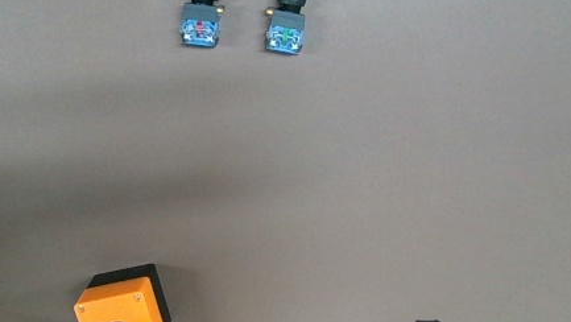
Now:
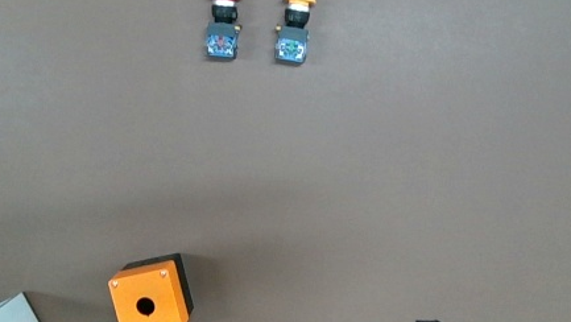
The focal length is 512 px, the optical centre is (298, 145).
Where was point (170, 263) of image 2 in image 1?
[145, 281]
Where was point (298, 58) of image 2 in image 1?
[293, 49]
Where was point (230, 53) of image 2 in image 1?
[211, 41]
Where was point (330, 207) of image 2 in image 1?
[324, 214]
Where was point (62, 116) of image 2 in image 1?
[6, 111]
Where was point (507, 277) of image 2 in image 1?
[507, 283]
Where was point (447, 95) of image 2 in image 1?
[460, 92]
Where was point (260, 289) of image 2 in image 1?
[245, 300]
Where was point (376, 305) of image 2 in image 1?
[370, 313]
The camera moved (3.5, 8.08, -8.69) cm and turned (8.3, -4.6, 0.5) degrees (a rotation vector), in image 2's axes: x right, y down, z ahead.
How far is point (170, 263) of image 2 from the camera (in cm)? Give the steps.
Match in image 1: (145, 281)
Lens distortion: small
With the camera's turn undone = (145, 281) rotated by (-8.3, 4.6, -0.5) degrees = (184, 362)
Disparity in y = 362 - 263 = 99 px
Pixels from centre = 362 - 145 = 217 px
Depth = (focal length × move down - pixels from centre × move ahead) / disparity = (512 × 8.08 - 217 × (-8.69)) / 99 = (4136.96 - (-1885.73)) / 99 = 6022.69 / 99 = 60.8 cm
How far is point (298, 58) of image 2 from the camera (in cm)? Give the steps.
Match in image 1: (293, 49)
Lens distortion: small
With the camera's turn undone = (293, 49) rotated by (-8.3, 4.6, -0.5) degrees = (333, 124)
Disparity in y = 124 - 58 = 66 px
Pixels from centre = 124 - 145 = -21 px
Depth = (focal length × move down - pixels from centre × move ahead) / disparity = (512 × 8.08 - (-21) × (-8.69)) / 66 = (4136.96 - 182.49) / 66 = 3954.47 / 66 = 59.9 cm
